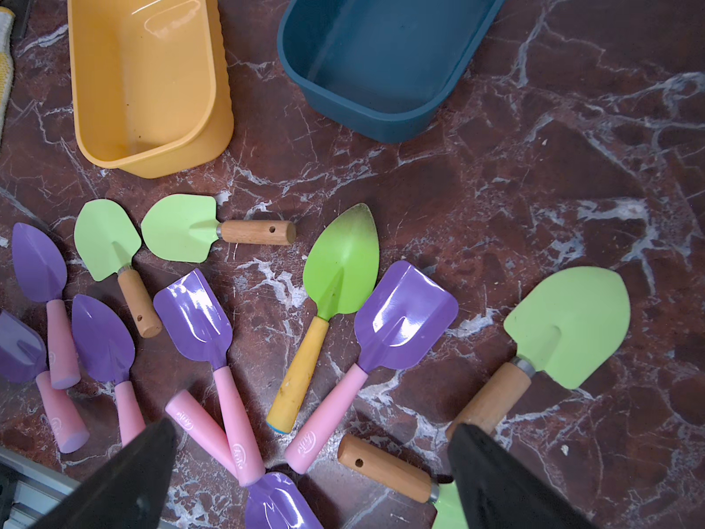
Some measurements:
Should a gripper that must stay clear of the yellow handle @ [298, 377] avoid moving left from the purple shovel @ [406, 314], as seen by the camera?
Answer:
yes
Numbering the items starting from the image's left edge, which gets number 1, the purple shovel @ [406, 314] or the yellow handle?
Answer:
the yellow handle
